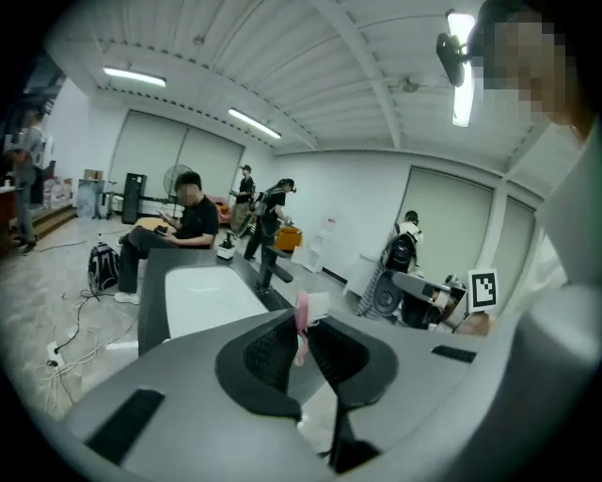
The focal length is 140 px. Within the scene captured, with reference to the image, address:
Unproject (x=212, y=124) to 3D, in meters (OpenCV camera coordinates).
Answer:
(-2.372, -3.093, 2.774)

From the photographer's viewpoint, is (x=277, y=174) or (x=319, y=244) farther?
(x=277, y=174)

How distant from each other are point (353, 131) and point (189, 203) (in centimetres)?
294.3

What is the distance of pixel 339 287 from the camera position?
2.481 meters

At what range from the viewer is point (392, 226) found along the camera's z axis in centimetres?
228.1

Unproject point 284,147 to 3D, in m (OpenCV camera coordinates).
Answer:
(-0.524, -2.920, 3.949)

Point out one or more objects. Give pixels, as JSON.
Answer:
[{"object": "thin pink toothbrush", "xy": [301, 315]}]

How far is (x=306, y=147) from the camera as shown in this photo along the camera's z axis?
3420 millimetres

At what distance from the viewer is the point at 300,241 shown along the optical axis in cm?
351.4

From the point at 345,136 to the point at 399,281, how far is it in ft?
10.895

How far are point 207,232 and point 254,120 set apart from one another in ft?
8.010

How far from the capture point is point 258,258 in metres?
2.626

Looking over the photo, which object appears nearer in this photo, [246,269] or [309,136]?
[246,269]

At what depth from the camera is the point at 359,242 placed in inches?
103.39

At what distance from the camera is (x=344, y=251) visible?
9.177ft

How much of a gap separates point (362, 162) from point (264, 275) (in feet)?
10.175

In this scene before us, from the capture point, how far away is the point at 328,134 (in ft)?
8.684

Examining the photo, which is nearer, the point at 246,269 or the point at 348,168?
the point at 246,269
